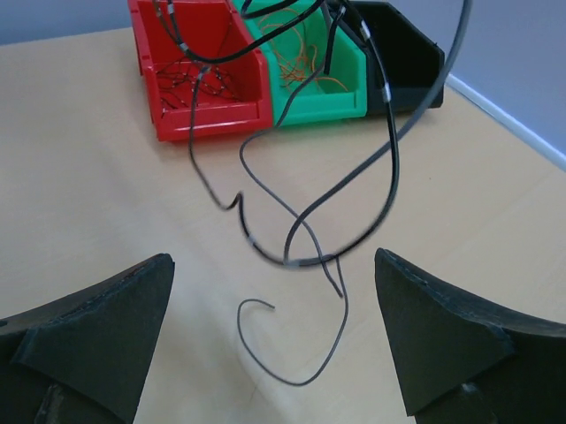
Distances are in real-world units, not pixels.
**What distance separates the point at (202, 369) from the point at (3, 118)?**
32.5cm.

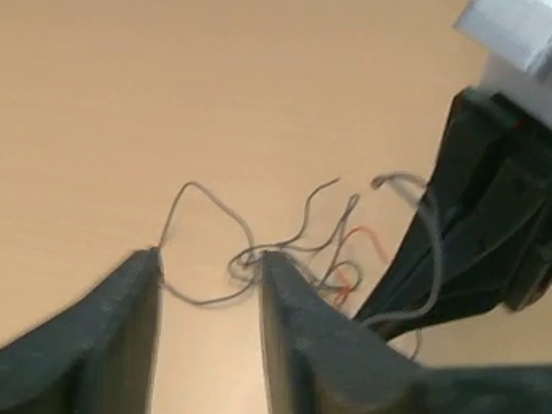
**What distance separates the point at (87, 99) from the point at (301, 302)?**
55.1cm.

